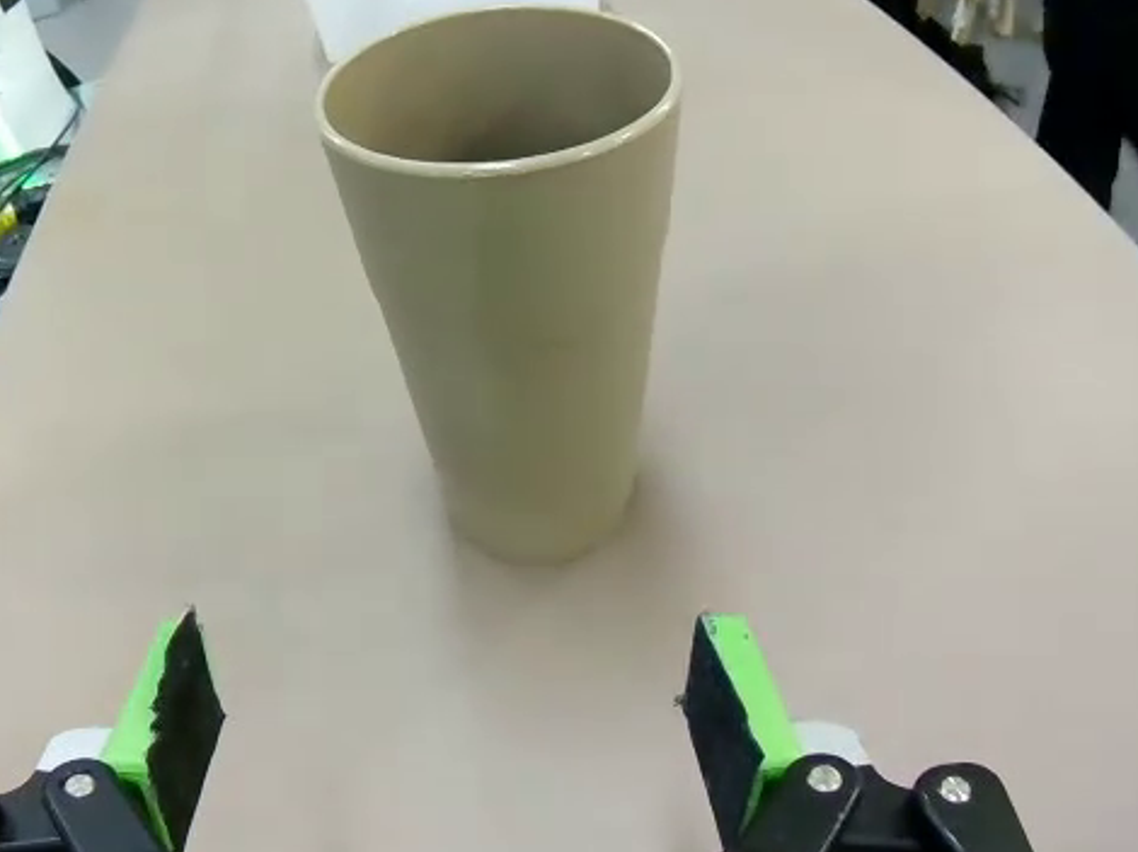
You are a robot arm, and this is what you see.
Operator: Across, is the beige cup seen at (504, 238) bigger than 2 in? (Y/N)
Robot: Y
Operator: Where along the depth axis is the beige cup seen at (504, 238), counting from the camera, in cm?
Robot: 18.6
